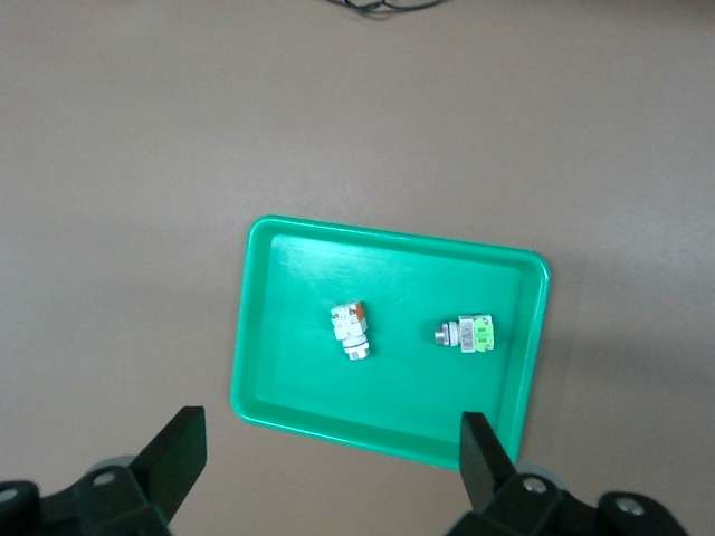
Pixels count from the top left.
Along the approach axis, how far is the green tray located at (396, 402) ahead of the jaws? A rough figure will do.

Approx. 34cm.

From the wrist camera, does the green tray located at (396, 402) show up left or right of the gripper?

Right, as far as I can tell.

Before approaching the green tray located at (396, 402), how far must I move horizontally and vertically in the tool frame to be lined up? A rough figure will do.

Go 5cm to the right and 12cm down.

